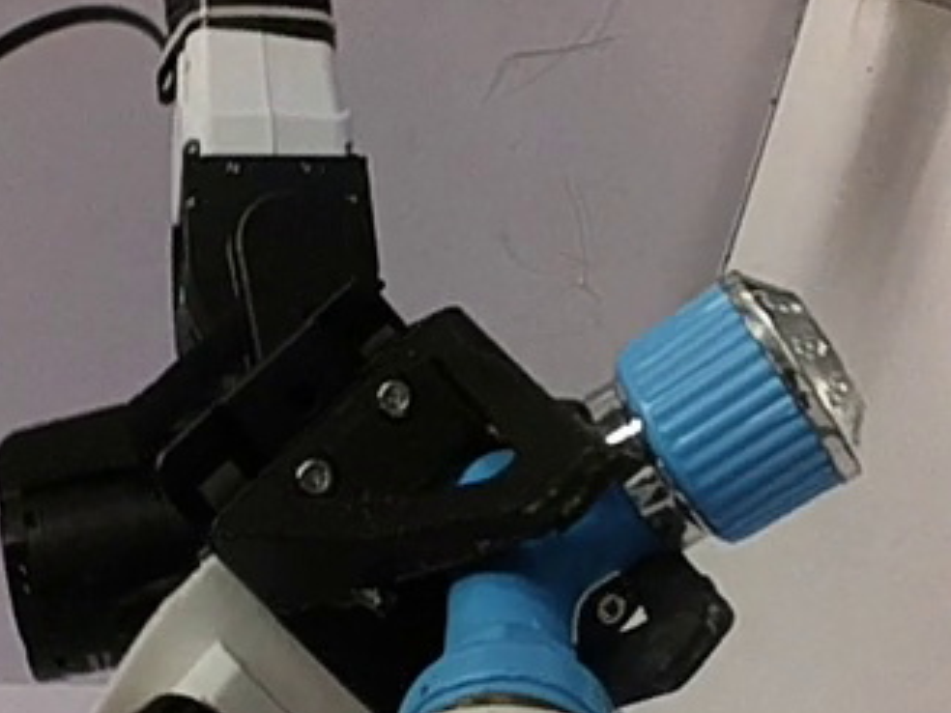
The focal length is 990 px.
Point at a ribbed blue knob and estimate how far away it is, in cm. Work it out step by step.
Position in the image: (746, 444)
Endpoints: (683, 310), (805, 501)
Span in pixels = √((805 − 683)² + (501 − 310)²) = 227 px
Physical span ≈ 3.4 cm
Depth = focal length × physical span / span in pixels = 990 × 3.4 / 227 = 14.8 cm
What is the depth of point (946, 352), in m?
0.575
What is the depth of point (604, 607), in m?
0.140
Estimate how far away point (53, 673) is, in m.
0.236
